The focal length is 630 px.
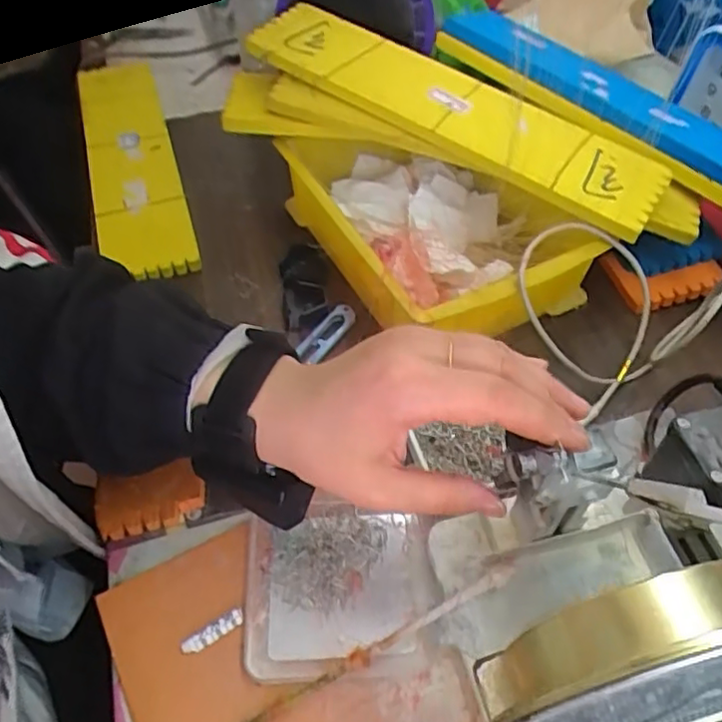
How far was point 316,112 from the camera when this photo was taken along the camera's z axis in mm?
505

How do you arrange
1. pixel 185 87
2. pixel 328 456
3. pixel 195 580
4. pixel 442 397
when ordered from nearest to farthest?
pixel 442 397 → pixel 328 456 → pixel 195 580 → pixel 185 87

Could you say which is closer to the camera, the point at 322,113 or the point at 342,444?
the point at 342,444

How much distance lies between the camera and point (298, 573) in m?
0.381

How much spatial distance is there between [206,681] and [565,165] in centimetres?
42.9

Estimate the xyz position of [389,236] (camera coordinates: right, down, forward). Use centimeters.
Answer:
(2.3, -10.2, 51.9)

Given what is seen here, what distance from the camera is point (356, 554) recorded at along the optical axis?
1.275 feet

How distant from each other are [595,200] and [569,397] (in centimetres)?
22.7

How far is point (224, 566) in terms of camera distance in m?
0.386

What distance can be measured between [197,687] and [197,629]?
30 mm

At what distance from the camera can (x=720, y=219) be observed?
518 millimetres

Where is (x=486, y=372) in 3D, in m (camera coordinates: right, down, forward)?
(0.053, 0.005, 0.270)

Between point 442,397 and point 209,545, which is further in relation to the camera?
point 209,545

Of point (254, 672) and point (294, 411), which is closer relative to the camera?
point (294, 411)

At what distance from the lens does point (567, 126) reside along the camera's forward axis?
1.637 ft

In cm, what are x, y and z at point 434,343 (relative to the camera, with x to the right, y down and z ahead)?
(3.2, -0.8, 27.9)

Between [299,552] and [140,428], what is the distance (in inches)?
5.12

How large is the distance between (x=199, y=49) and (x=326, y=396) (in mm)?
609

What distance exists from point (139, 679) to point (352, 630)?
12.0cm

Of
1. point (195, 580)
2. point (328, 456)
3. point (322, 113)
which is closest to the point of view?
point (328, 456)

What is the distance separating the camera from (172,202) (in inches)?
22.67

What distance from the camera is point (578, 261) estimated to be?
18.07 inches

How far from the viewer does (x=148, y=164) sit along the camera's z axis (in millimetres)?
613
